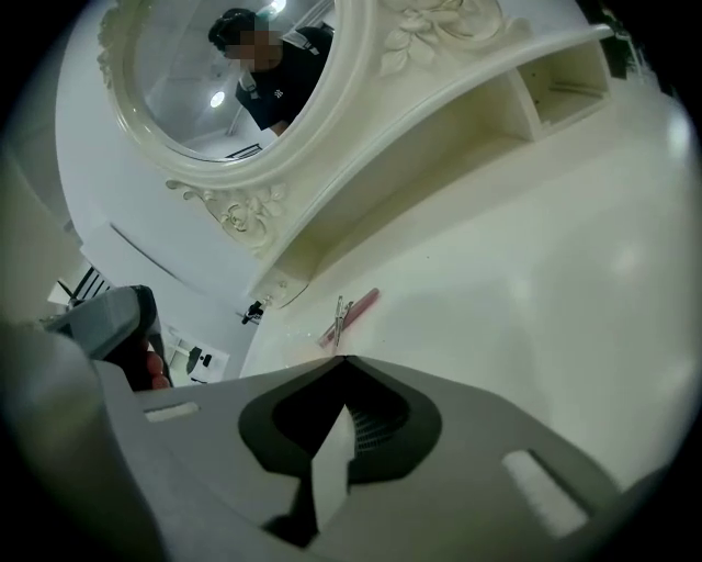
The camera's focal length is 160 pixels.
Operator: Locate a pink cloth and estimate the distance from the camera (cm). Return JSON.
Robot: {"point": null, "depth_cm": null}
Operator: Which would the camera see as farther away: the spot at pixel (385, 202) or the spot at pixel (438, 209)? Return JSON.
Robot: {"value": "spot at pixel (385, 202)"}
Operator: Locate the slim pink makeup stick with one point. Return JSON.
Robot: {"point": [362, 304]}
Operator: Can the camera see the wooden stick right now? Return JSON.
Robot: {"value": false}
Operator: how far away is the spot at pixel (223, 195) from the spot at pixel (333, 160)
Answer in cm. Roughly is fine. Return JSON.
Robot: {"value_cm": 25}
